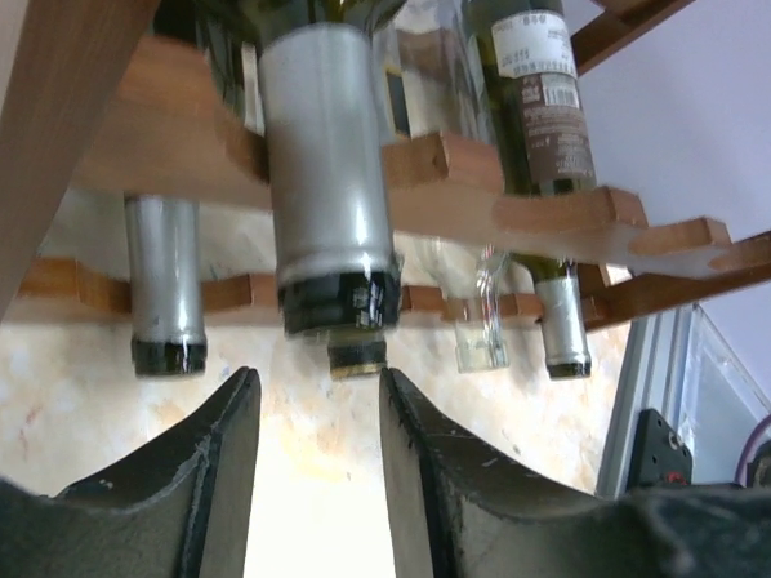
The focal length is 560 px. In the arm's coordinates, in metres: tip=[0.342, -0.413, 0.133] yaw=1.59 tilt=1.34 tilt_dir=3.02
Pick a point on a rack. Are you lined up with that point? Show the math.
Rack: pixel (94, 112)
Where the gripper would land if lowered vertically: (318, 382)
Error right in the picture ≈ -0.071 m
Error up in the picture ≈ 0.024 m
Picture right, in the arm's axes = (cos(yaw), sin(yaw)) = (cos(1.59), sin(1.59)) = (-0.019, 1.000)
Picture up, in the arm's axes = (-sin(yaw), cos(yaw)) = (-1.000, -0.019)
Move = error right × picture right + error up × picture up = -0.071 × (-0.019, 1.000) + 0.024 × (-1.000, -0.019) = (-0.023, -0.071) m
Goal = tip + move = (0.342, -0.413) + (-0.023, -0.071) = (0.319, -0.484) m
Distance to move = √((-0.023)² + (-0.071)²) = 0.075 m
Lined up (within 0.02 m)? 0.075 ≥ 0.02, so no
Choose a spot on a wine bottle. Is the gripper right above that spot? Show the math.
Wine bottle: pixel (516, 29)
Where the gripper would land if lowered vertically: (318, 382)
Error right in the picture ≈ 0.182 m
Error up in the picture ≈ 0.294 m
Picture right, in the arm's axes = (cos(yaw), sin(yaw)) = (cos(1.59), sin(1.59)) = (-0.019, 1.000)
Picture up, in the arm's axes = (-sin(yaw), cos(yaw)) = (-1.000, -0.019)
Move = error right × picture right + error up × picture up = 0.182 × (-0.019, 1.000) + 0.294 × (-1.000, -0.019) = (-0.297, 0.176) m
Goal = tip + move = (0.342, -0.413) + (-0.297, 0.176) = (0.045, -0.237) m
Distance to move = √((-0.297)² + 0.176²) = 0.345 m
Lined up (within 0.02 m)? 0.345 ≥ 0.02, so no
